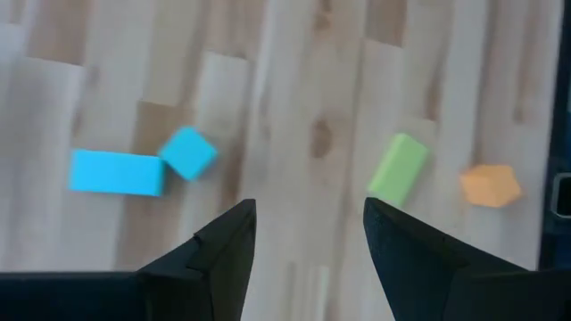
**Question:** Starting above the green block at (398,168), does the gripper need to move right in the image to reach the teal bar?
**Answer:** no

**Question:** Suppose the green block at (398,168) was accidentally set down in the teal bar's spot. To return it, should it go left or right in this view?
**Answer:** right

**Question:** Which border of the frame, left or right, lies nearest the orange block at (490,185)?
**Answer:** right

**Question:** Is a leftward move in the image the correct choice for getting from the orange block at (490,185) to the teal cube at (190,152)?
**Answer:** yes

